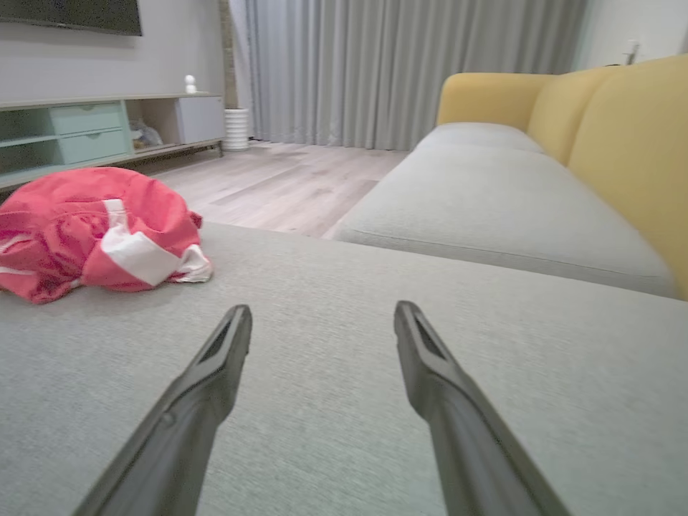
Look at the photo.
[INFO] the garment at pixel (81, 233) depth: 0.313 m
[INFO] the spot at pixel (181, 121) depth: 2.593 m
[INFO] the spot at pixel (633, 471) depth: 0.188 m
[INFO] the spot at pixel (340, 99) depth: 3.740 m
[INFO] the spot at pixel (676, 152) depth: 0.705 m
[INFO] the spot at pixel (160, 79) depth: 2.754 m
